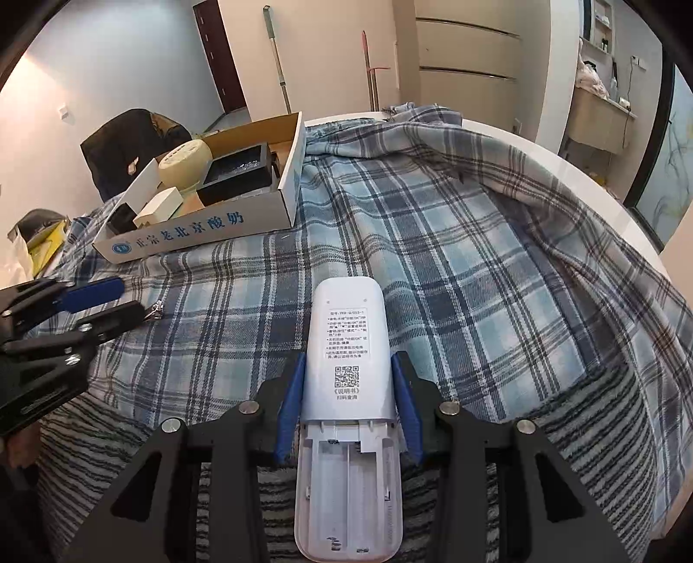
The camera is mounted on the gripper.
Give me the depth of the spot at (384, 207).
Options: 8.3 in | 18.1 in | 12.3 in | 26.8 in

8.3 in

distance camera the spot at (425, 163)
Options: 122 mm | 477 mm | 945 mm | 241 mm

241 mm

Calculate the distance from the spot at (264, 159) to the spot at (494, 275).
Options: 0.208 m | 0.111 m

0.208 m

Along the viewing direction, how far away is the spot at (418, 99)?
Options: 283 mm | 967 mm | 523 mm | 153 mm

967 mm

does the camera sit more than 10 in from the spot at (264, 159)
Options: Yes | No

No

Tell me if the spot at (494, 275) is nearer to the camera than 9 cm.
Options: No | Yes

No

